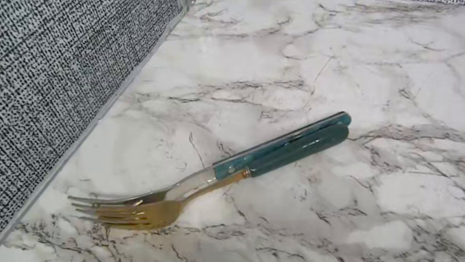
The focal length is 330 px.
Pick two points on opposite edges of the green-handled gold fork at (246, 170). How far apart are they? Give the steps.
Actual size: about 18.8 cm
Opposite edges: (91, 219), (342, 141)
Apparent size = sqrt((342 - 91)^2 + (219 - 141)^2) = 263 px
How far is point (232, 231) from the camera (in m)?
0.21
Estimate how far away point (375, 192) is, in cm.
22.2
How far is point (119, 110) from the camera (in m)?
0.30
